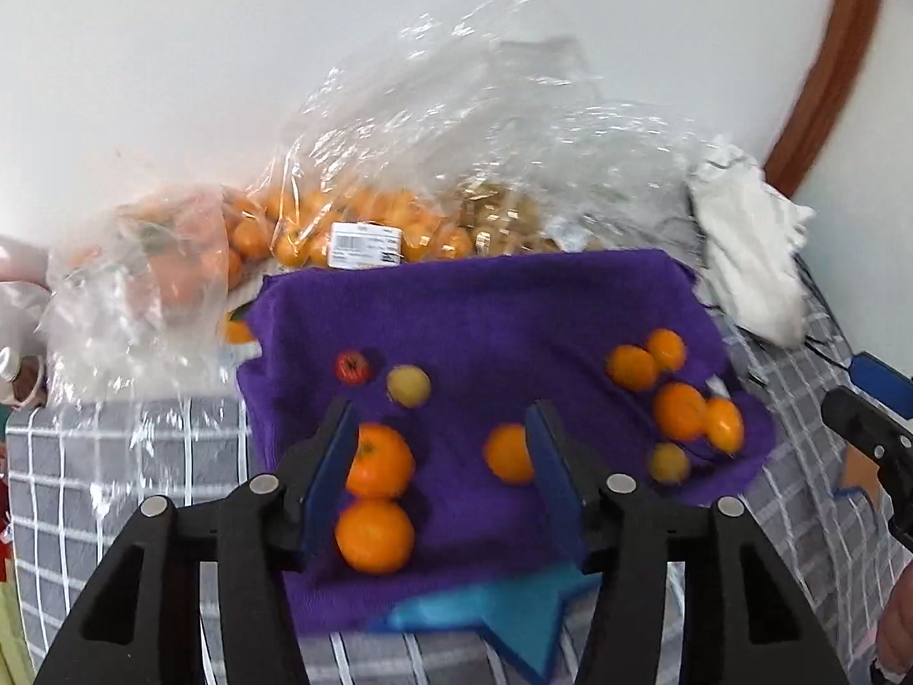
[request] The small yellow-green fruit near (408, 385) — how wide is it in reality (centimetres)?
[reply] 2.8 cm or so.
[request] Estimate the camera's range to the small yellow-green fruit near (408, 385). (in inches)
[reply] Depth: 9.4 in.
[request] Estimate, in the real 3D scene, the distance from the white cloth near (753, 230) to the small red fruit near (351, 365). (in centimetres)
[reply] That's roughly 38.9 cm.
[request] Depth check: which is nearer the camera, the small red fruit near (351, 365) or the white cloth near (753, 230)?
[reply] Closer: the small red fruit
